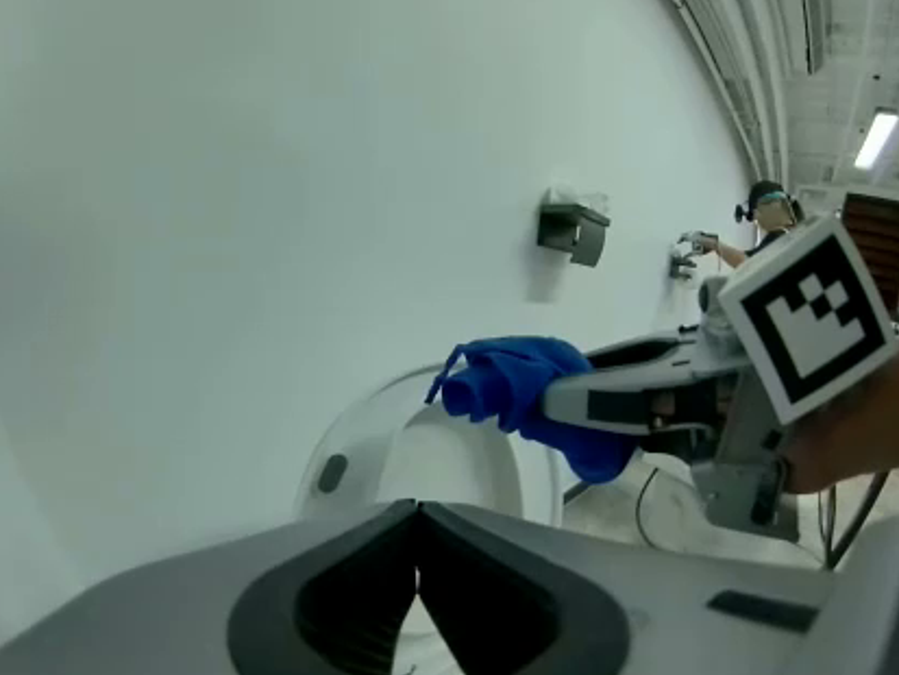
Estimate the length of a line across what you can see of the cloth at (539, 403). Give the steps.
Physical span ≈ 7.1 cm
Edge pixels: (522, 439), (569, 345)
Span in the image = √((569 − 522)² + (439 − 345)²) = 105 px
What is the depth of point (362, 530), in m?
0.085
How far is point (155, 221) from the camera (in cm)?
36.0
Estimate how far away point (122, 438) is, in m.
0.386
